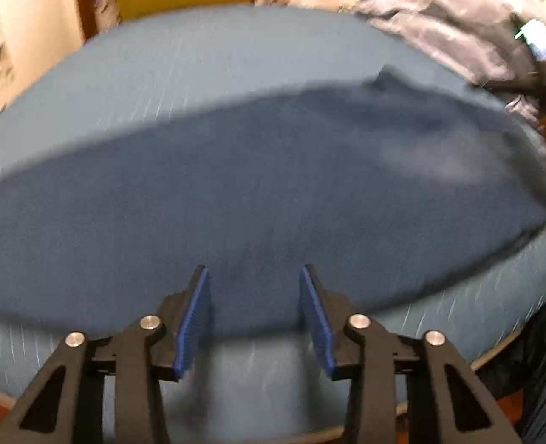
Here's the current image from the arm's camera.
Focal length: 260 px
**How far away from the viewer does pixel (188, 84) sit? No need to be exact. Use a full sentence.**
In camera coordinates, pixel (188, 84) has a depth of 416 mm.

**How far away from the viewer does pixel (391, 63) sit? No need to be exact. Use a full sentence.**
In camera coordinates, pixel (391, 63) has a depth of 572 mm.

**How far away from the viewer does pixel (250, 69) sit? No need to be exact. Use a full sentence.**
In camera coordinates, pixel (250, 69) has a depth of 461 mm.

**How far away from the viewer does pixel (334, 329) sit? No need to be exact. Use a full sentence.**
In camera coordinates, pixel (334, 329) has a depth of 79 mm.

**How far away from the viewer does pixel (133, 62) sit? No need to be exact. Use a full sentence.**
In camera coordinates, pixel (133, 62) has a depth of 523 mm.

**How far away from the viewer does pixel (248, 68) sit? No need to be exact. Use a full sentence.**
In camera coordinates, pixel (248, 68) has a depth of 464 mm.

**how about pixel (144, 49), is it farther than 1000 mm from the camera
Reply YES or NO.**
NO

